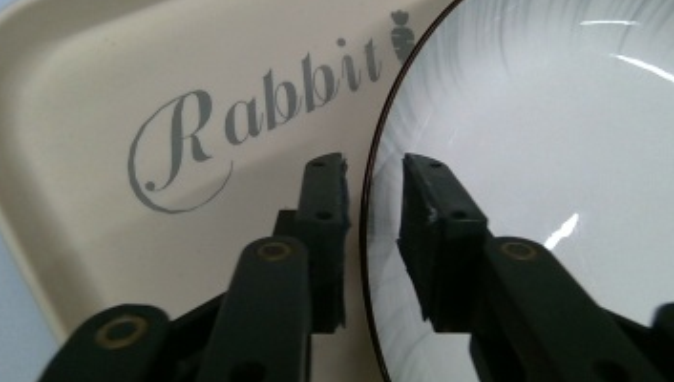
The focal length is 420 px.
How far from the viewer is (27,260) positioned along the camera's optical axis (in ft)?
0.34

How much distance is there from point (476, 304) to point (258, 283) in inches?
1.60

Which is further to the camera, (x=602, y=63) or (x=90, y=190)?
(x=602, y=63)

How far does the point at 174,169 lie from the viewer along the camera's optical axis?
4.71 inches

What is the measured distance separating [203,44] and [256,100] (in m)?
0.02

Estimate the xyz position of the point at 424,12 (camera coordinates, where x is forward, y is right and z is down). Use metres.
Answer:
(0.140, 0.030, -0.061)

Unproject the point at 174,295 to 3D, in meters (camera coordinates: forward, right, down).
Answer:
(0.115, -0.045, 0.029)

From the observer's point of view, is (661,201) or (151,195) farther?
(661,201)

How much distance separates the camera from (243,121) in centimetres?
12.5

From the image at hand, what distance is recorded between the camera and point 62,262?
4.32 inches

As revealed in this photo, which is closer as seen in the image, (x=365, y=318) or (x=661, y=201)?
(x=365, y=318)

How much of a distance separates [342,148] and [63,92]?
0.264 feet

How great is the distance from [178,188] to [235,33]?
0.165 feet

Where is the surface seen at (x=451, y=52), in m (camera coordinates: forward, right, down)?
(0.116, 0.032, -0.039)

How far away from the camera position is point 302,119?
12.8cm

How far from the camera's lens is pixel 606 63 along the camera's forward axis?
0.456 feet

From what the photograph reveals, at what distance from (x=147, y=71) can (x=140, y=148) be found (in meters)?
0.02

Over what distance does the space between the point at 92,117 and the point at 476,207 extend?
0.345ft

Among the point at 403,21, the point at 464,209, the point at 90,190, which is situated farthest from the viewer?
the point at 403,21

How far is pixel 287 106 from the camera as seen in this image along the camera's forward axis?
0.13 metres

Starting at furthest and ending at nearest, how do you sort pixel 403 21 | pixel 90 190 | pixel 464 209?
pixel 403 21
pixel 90 190
pixel 464 209

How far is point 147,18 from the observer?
12.3cm

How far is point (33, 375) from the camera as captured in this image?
0.11 meters
